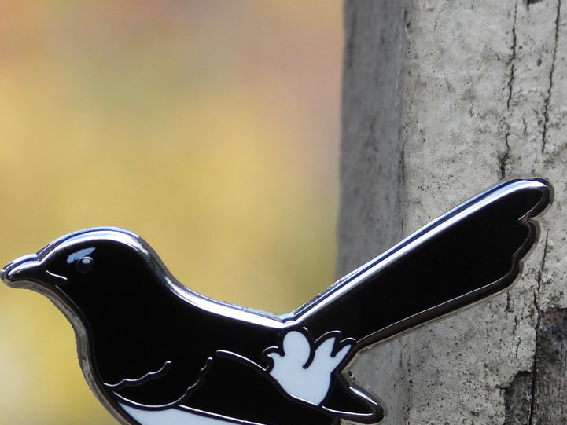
lens-to-black bird figure distance: 86 mm
